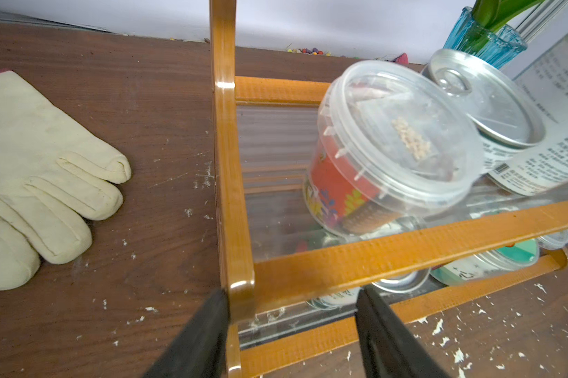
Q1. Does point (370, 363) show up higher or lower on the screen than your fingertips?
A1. Lower

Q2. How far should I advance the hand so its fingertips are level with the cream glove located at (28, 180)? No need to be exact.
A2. 5 in

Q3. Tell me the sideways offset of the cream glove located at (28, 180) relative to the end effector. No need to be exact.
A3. Left 10 in

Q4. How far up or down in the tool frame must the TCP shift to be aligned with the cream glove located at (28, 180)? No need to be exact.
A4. Down 1 in

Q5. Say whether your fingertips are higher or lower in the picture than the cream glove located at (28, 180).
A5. Lower

